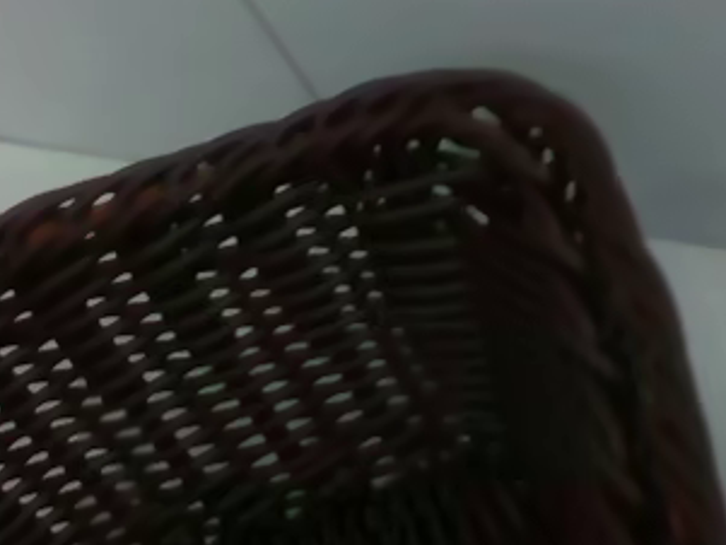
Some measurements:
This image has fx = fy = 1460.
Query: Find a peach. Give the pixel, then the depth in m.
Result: No peach in this image.
Query: Quick one: depth of point (x=15, y=186) (m)? Roughly is fine. Leave out the unit.
Result: 0.49
Query: Locate the basket with one point.
Result: (x=261, y=510)
